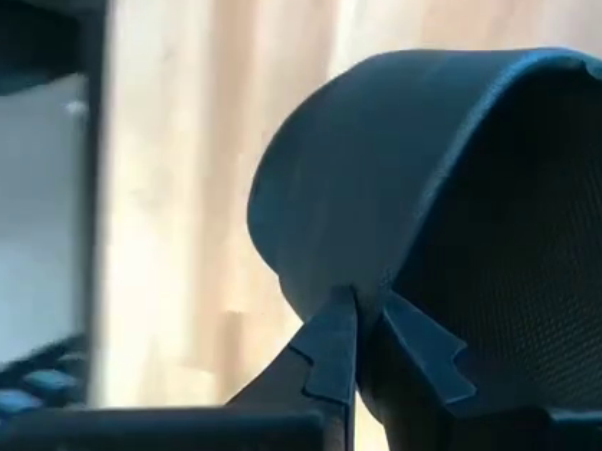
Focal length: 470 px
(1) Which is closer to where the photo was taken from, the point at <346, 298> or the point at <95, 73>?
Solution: the point at <346, 298>
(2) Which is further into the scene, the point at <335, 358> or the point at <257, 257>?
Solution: the point at <257, 257>
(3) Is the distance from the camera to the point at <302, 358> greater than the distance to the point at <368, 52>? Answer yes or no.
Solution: no
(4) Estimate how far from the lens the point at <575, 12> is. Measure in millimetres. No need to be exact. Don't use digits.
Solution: one hundred eighty-seven millimetres
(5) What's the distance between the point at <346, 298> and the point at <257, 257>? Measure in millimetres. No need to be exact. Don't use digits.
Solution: one hundred seventy-eight millimetres
